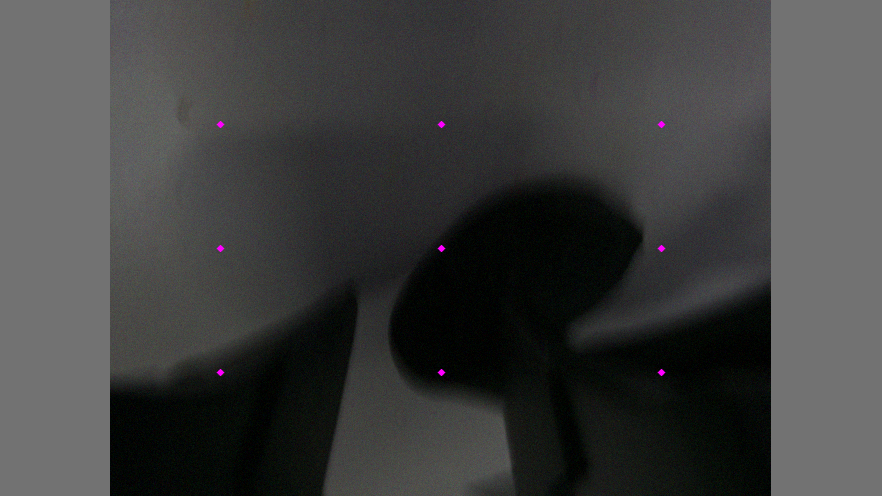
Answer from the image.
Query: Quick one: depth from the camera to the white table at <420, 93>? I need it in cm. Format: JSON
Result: {"estimate_cm": 11.9}
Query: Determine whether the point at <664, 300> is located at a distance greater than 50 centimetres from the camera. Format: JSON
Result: {"estimate": false}
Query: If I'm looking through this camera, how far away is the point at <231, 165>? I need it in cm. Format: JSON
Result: {"estimate_cm": 11.2}
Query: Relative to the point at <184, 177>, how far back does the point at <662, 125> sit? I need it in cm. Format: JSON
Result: {"estimate_cm": 5.0}
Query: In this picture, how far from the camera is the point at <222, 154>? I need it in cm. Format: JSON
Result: {"estimate_cm": 11.0}
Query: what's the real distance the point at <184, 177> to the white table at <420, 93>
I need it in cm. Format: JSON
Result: {"estimate_cm": 6.9}
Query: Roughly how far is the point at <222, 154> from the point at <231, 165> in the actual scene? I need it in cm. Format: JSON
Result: {"estimate_cm": 0.3}
